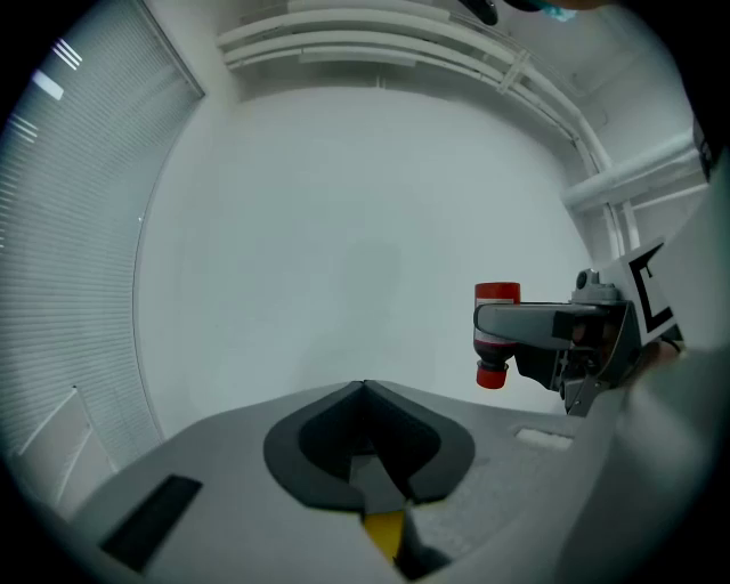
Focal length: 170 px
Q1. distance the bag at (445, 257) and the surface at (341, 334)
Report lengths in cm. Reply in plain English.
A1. I'd need a view that shows the bag, and this one doesn't.

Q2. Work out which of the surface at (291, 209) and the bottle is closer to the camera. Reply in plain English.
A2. The bottle is the nearer one.

